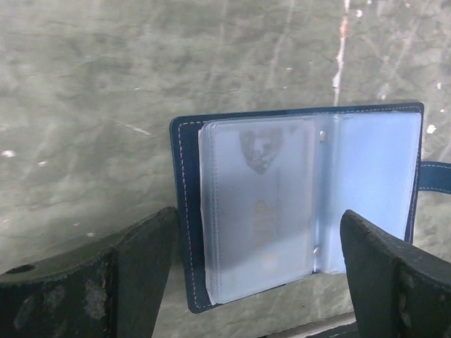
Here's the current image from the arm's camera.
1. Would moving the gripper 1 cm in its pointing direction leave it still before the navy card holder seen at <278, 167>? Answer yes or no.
Yes
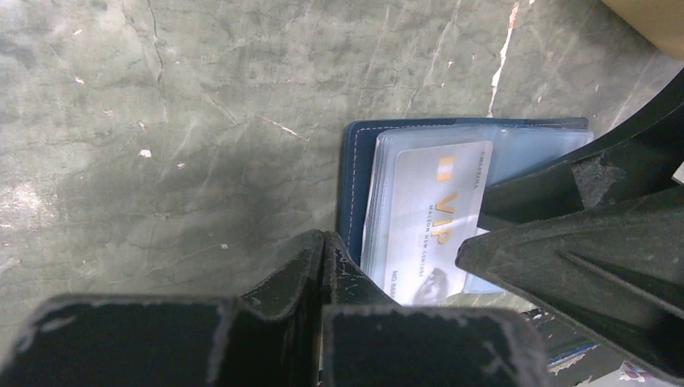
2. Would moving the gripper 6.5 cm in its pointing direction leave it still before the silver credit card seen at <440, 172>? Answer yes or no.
No
